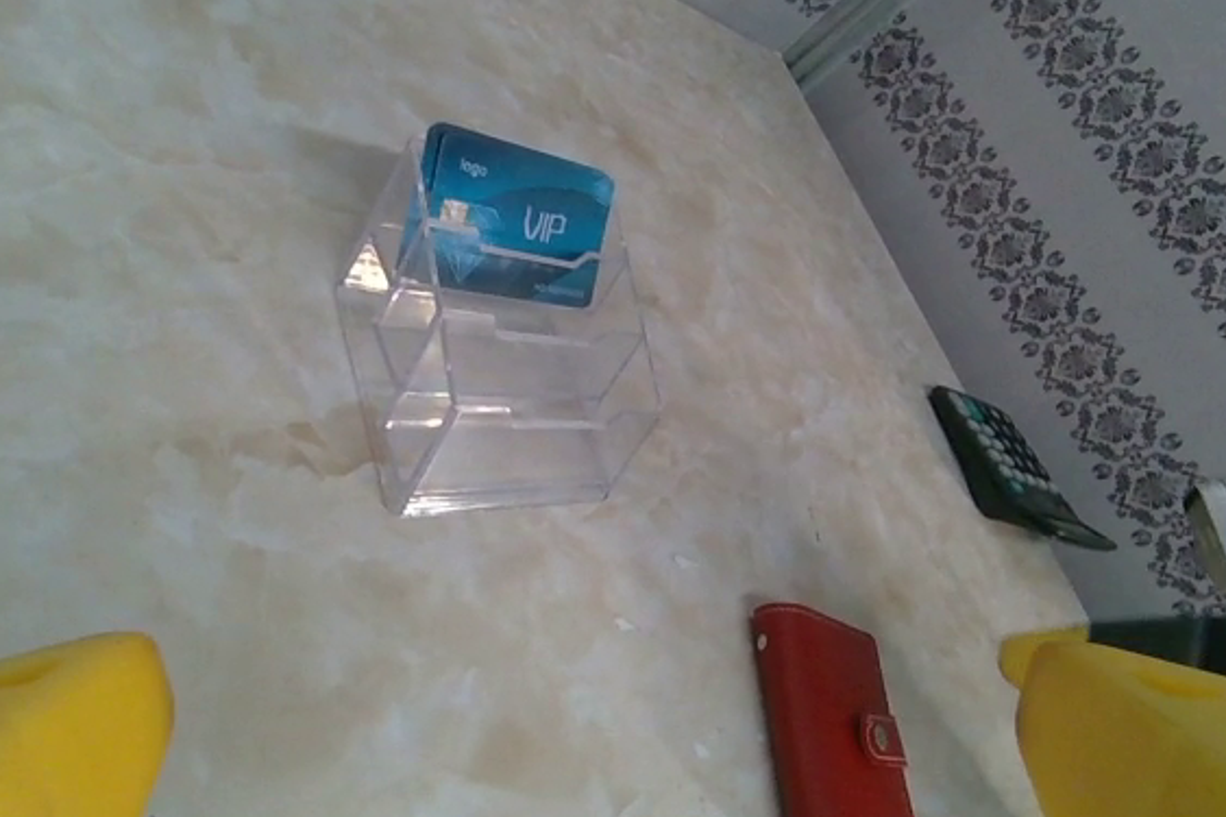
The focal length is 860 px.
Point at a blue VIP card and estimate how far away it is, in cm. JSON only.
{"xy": [521, 214], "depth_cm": 32.9}
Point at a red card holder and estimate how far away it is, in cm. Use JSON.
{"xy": [835, 741], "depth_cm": 34.6}
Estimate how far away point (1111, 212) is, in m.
0.71
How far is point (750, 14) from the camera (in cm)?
84.9
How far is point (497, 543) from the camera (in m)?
0.31
